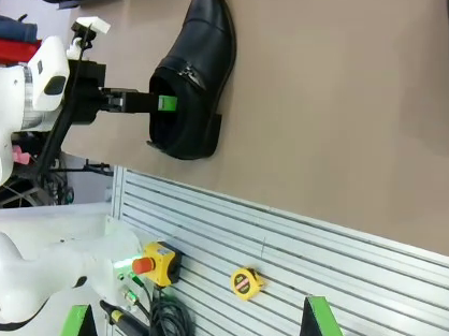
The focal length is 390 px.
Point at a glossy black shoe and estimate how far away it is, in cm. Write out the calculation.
Location: (196, 69)
Endpoints: (159, 65), (226, 79)
Span in pixels = sqrt((226 - 159)**2 + (79 - 65)**2) = 68 px
Actual span ~ 10.0 cm
Distance from the camera = focal length * actual span / span in pixels = 390 * 10.0 / 68 = 57.4 cm
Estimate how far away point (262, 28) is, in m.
0.515
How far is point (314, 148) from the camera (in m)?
0.476
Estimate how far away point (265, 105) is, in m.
0.524
